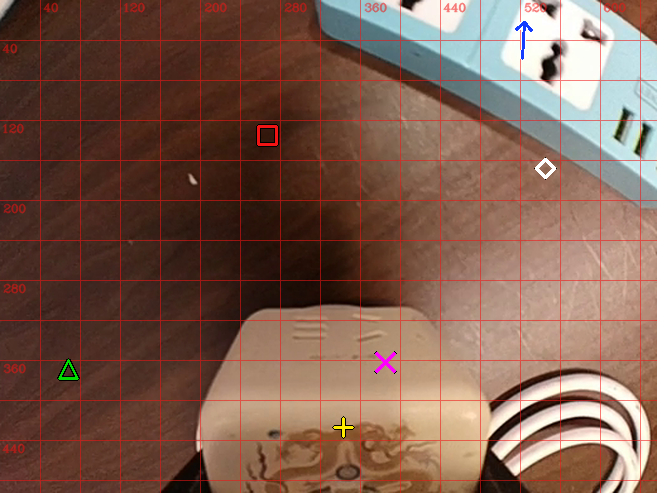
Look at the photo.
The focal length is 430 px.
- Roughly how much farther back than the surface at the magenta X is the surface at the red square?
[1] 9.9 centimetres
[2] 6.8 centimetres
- [2] 6.8 centimetres
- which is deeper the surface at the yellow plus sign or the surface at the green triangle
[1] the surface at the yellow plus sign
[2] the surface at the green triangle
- [2] the surface at the green triangle
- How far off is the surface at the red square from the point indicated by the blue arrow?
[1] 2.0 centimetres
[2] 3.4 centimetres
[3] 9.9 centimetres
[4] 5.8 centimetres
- [3] 9.9 centimetres
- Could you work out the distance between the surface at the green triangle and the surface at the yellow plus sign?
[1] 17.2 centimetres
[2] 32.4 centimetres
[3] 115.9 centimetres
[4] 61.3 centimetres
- [1] 17.2 centimetres
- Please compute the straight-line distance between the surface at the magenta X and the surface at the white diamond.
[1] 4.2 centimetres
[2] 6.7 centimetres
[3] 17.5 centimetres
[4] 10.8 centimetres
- [4] 10.8 centimetres
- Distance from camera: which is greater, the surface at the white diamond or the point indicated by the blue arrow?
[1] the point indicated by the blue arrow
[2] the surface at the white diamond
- [2] the surface at the white diamond
